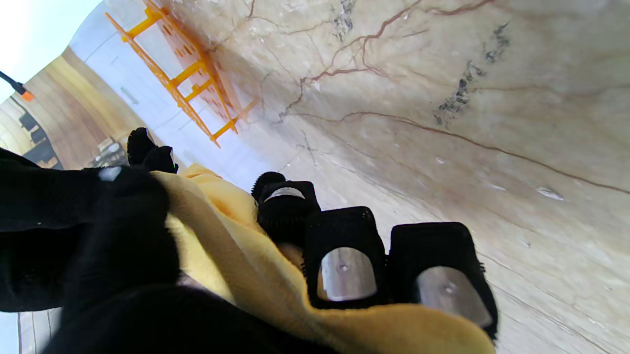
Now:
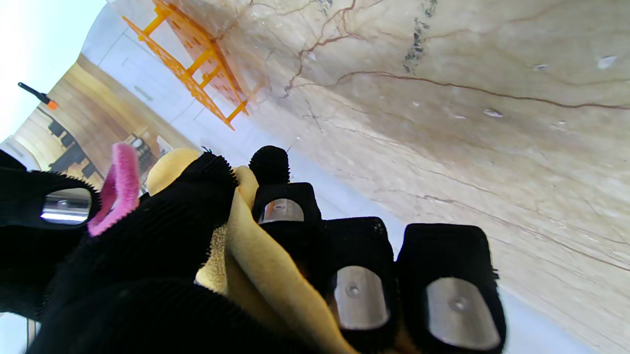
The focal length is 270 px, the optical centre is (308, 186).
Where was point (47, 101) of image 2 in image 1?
[22, 91]
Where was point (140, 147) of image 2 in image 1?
[116, 152]
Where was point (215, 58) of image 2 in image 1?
[206, 70]
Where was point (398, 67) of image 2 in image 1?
[427, 116]
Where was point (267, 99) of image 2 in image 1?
[259, 121]
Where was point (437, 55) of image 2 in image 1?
[488, 112]
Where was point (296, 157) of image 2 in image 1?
hidden
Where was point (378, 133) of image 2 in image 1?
[382, 181]
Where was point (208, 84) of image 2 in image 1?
[197, 96]
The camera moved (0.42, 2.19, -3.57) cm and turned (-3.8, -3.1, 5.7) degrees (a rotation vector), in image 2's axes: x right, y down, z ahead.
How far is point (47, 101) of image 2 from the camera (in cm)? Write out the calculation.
Same point in image 1: (22, 91)
Lens distortion: too large to triangulate
Estimated depth ≈ 86.3 cm
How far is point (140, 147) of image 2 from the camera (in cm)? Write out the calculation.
Same point in image 1: (116, 152)
Lens distortion: small
Without the rotation = (116, 152) rotated by (3.8, 3.1, -5.7) degrees = (133, 153)
Disparity in x = 133 − 140 = -7 px, too small to triangulate
Estimated depth ≈ 70.0 cm
